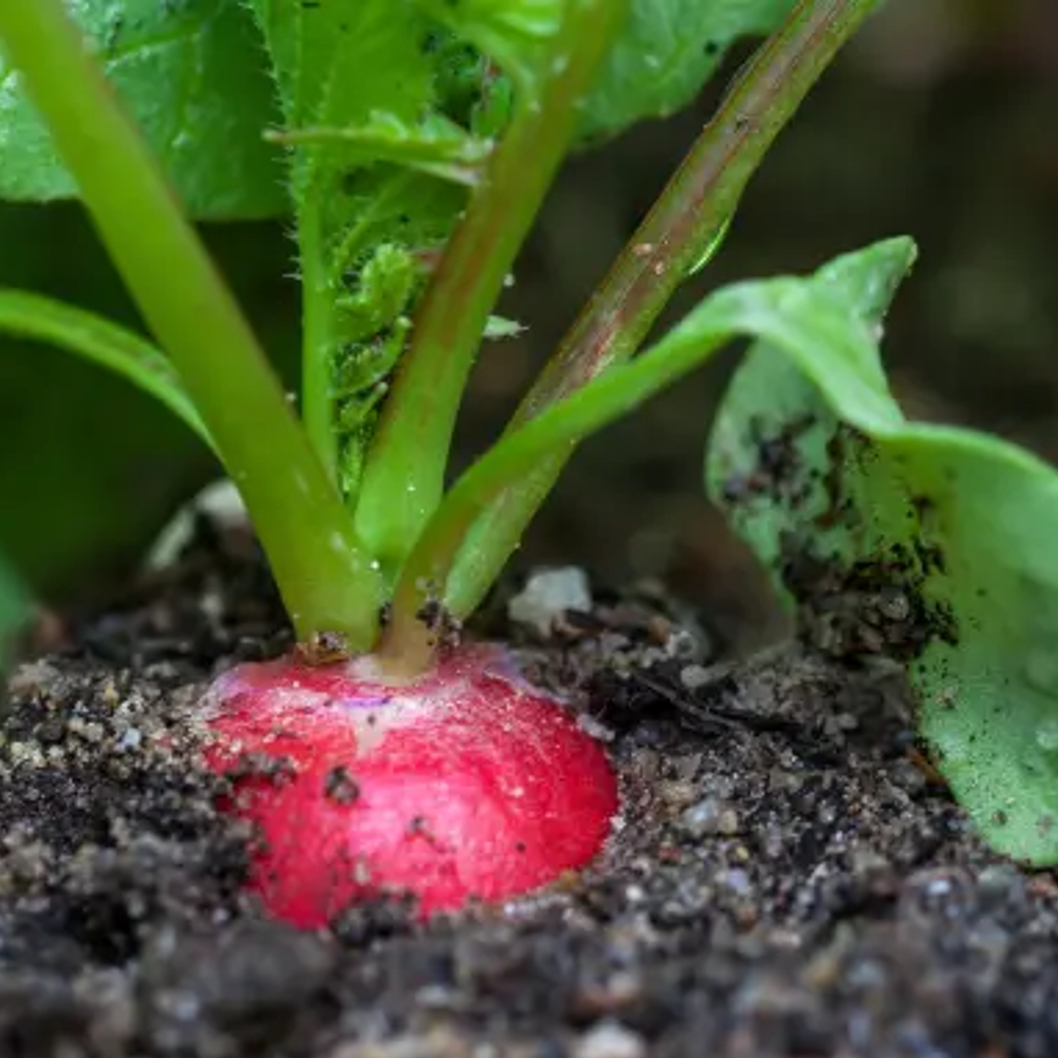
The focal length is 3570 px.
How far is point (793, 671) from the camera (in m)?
0.24
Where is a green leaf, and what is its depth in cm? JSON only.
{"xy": [895, 549], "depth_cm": 23.3}
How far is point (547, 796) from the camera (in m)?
0.23
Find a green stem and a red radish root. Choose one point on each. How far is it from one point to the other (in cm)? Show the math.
Green stem: pixel (533, 463), depth ≈ 23.5 cm
Red radish root: pixel (408, 782), depth ≈ 22.6 cm
Offset across the image ≈ 2.2 cm
Depth offset = 23.5 - 22.6 = 0.9 cm
Distance = √(offset across the image² + depth offset²) = √(2.2² + 0.9²) = 2.4 cm
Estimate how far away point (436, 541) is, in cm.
23.3
